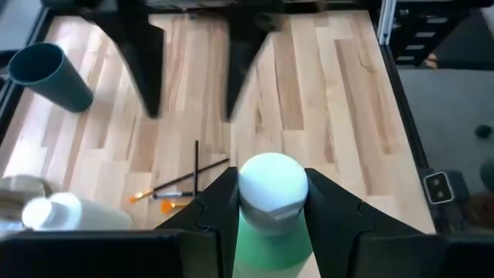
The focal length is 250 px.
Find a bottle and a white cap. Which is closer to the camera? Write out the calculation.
Bottle: pixel (60, 212), depth ~ 24.7 cm
White cap: pixel (273, 181), depth ~ 9.4 cm
Compare the depths: 9.4 < 24.7
Closer: white cap
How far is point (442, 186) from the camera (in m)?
0.37
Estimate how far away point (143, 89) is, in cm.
18.0
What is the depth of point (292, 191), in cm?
9.2
